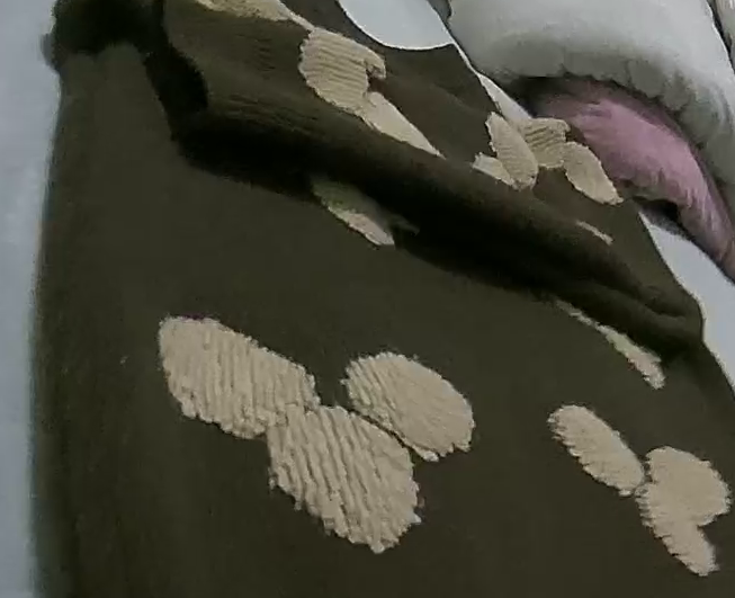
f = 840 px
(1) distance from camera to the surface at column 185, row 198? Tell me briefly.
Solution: The surface at column 185, row 198 is at a depth of 24.4 centimetres.
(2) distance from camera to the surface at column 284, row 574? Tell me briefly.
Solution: The surface at column 284, row 574 is at a depth of 16.0 centimetres.
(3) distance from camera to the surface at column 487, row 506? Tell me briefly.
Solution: The surface at column 487, row 506 is at a depth of 22.3 centimetres.
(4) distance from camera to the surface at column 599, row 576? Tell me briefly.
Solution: The surface at column 599, row 576 is at a depth of 23.4 centimetres.
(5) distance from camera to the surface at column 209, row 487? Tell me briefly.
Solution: The surface at column 209, row 487 is at a depth of 16.5 centimetres.
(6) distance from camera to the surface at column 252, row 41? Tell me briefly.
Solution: The surface at column 252, row 41 is at a depth of 30.9 centimetres.
